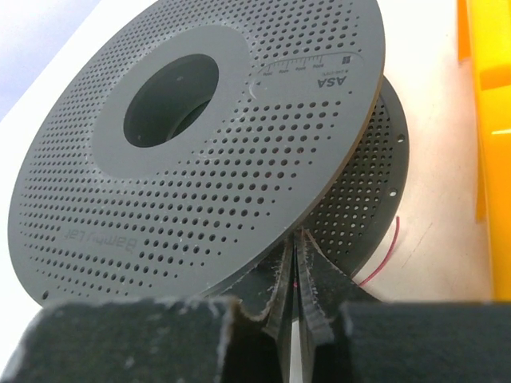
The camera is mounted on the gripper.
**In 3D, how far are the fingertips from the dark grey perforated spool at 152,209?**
Around 5.8 cm to the dark grey perforated spool at 152,209.

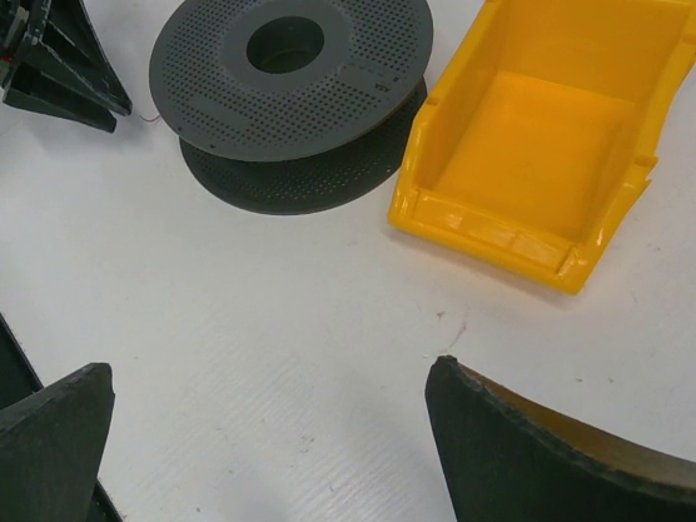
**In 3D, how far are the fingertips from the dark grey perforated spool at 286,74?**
Around 27.3 cm to the dark grey perforated spool at 286,74.

